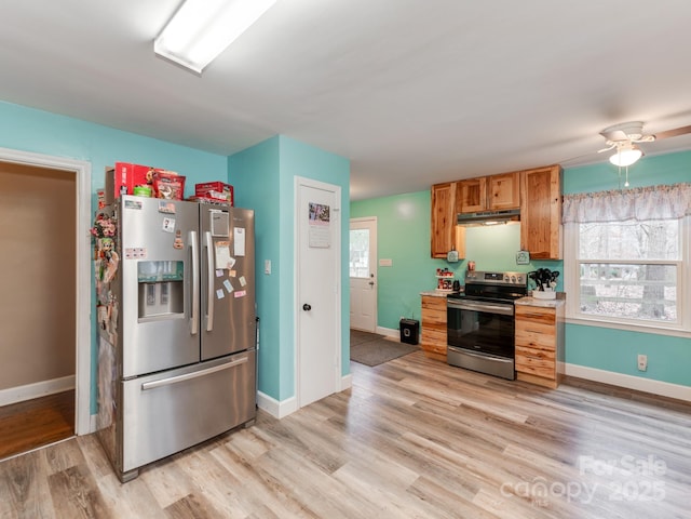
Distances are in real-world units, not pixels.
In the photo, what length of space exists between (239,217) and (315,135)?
98cm

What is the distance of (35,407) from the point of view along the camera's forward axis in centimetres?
303

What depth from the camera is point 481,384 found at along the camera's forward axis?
3.57 m

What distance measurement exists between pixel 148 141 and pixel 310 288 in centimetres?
193

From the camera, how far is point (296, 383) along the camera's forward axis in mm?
2961

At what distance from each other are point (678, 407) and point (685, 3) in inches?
135

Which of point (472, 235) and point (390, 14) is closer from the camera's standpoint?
point (390, 14)

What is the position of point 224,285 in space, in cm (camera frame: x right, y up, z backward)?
(-94, -20, -250)

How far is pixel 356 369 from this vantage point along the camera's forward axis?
13.2 feet

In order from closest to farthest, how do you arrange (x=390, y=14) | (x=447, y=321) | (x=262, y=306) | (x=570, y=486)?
1. (x=390, y=14)
2. (x=570, y=486)
3. (x=262, y=306)
4. (x=447, y=321)

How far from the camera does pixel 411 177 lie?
170 inches

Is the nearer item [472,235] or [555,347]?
[555,347]

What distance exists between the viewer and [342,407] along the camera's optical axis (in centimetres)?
304

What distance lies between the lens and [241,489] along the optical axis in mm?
1979

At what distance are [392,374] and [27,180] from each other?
14.3ft

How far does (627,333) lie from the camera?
3.51 meters

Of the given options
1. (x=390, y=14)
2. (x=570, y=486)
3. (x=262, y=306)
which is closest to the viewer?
(x=390, y=14)

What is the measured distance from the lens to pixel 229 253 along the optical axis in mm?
2543

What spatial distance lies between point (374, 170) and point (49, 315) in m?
3.88

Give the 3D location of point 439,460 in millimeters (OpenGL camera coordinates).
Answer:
(660, -1398, -2260)

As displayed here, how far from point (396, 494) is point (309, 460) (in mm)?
644

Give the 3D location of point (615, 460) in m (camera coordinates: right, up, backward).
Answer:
(1.89, -1.40, -2.26)

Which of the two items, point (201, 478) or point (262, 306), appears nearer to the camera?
point (201, 478)
